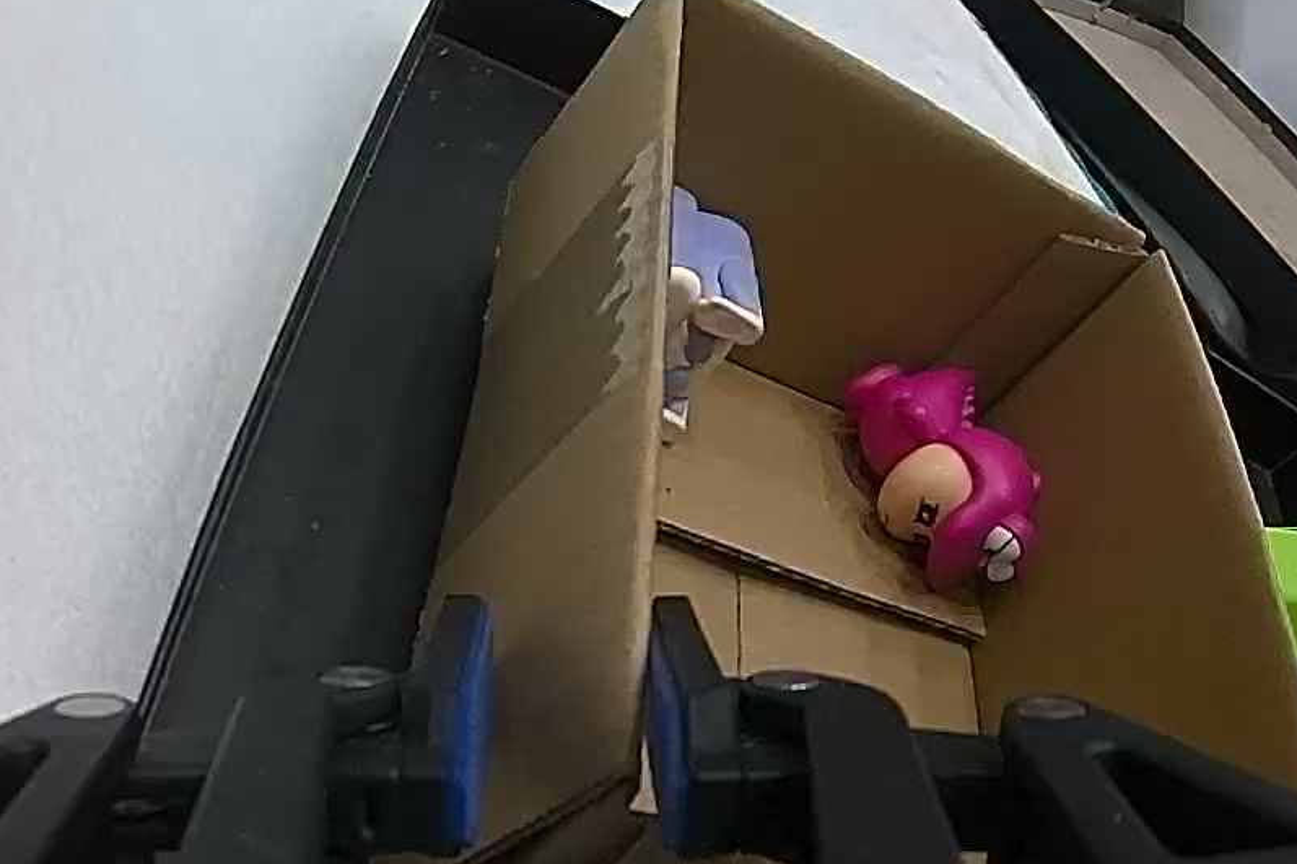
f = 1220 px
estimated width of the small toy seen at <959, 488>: 0.037 m
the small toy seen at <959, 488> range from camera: 0.285 m
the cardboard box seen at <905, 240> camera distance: 0.301 m
